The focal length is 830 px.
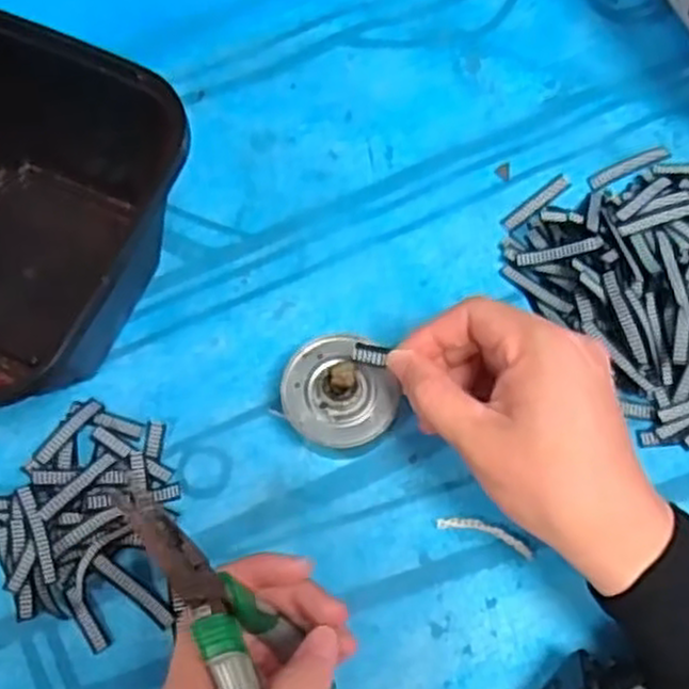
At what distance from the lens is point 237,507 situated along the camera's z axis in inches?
16.95

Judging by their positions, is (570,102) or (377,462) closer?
(377,462)

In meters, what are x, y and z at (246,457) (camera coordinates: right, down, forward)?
(-0.052, 0.060, 0.439)

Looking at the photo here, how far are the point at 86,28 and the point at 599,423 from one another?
15.86 inches

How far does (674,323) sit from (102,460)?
1.019 ft

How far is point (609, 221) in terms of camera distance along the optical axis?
464 mm

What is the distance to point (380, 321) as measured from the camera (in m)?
0.467

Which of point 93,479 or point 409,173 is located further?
point 409,173

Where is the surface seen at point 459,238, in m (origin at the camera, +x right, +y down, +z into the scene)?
(0.067, -0.062, 0.487)

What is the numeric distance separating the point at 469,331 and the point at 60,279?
0.776ft

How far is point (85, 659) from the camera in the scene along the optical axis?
1.335 feet

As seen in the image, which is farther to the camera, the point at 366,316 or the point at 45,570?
the point at 366,316

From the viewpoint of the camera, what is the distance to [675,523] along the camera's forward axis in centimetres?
35.5

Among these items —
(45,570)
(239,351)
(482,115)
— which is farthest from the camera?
(482,115)

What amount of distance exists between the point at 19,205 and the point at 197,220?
0.105m

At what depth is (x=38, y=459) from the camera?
42.9cm

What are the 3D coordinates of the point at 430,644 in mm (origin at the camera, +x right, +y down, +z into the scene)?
(43, 150, 406)

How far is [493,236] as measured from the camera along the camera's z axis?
487 mm

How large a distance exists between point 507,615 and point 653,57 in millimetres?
352

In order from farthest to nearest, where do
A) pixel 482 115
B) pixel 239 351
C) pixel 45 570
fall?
1. pixel 482 115
2. pixel 239 351
3. pixel 45 570

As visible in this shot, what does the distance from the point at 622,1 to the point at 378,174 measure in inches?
7.88

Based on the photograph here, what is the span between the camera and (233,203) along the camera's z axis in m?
0.498

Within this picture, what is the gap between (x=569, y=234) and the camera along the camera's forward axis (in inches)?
18.46
